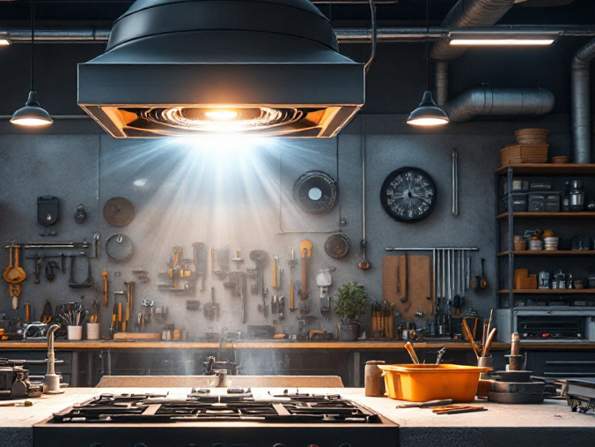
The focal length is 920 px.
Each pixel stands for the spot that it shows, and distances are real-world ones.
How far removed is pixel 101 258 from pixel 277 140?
201 cm

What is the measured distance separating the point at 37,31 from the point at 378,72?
3.25 m

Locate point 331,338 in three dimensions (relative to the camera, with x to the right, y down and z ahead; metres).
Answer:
(0.29, 1.01, 8.22)

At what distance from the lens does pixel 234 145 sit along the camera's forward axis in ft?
28.8

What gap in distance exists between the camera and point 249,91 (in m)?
3.26

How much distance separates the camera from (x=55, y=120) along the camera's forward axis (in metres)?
8.61

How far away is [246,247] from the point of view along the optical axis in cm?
862

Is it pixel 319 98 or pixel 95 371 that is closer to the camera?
pixel 319 98

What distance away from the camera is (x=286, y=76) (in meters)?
3.29

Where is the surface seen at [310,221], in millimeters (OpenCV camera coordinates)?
(116, -18, 8702)

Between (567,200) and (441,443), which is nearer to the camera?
(441,443)

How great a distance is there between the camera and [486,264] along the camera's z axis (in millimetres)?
8768

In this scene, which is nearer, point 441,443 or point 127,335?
point 441,443

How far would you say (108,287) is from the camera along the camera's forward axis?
27.9 ft

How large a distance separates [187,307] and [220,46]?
5.35 metres

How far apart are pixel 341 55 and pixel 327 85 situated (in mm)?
253

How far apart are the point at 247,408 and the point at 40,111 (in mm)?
3585

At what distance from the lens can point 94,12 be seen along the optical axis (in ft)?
28.5

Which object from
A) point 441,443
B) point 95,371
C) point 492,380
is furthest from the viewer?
point 95,371

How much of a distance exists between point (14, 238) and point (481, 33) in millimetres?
4571

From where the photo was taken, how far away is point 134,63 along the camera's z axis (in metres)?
3.27

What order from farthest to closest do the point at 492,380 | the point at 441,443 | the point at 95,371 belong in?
the point at 95,371 → the point at 492,380 → the point at 441,443

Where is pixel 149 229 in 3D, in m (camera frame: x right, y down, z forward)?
(-1.39, 0.06, 8.61)
